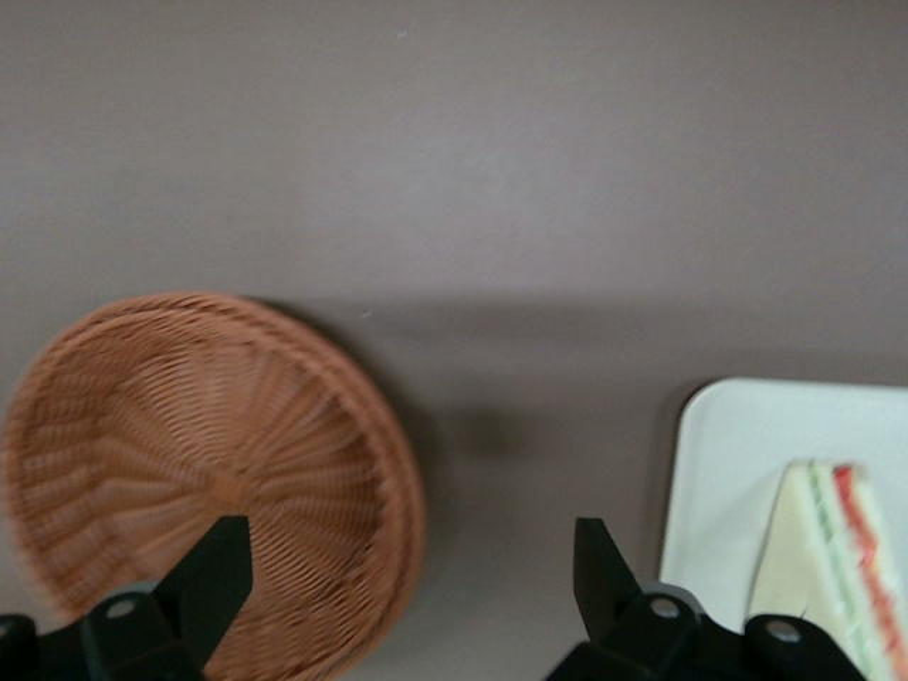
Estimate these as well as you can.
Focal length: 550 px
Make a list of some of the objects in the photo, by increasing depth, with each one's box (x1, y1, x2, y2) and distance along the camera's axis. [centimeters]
- sandwich wedge: [749, 461, 908, 681]; 33.9 cm
- white tray: [660, 379, 908, 631]; 38.1 cm
- brown wicker basket: [4, 294, 426, 681]; 40.0 cm

